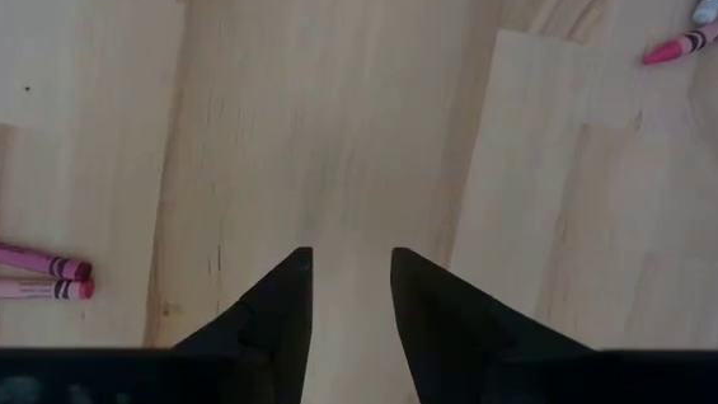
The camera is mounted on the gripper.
the magenta crayon at (71, 269) distance (gripper tips) - 0.146 m.
distance from fingertips to the red crayon at (684, 46) - 0.184 m.
